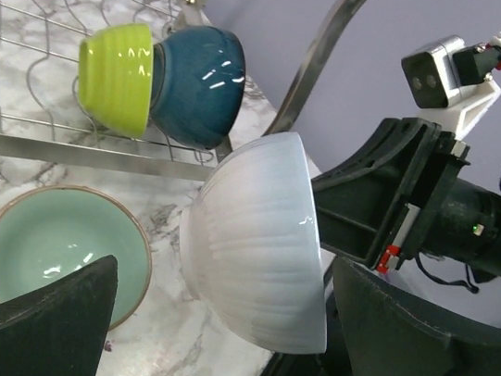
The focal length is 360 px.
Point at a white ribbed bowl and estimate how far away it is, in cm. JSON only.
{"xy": [249, 230], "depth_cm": 15.0}
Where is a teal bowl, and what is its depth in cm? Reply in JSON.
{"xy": [54, 230], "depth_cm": 30.6}
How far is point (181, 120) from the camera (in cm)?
34.1
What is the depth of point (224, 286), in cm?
16.2
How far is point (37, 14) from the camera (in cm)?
40.6
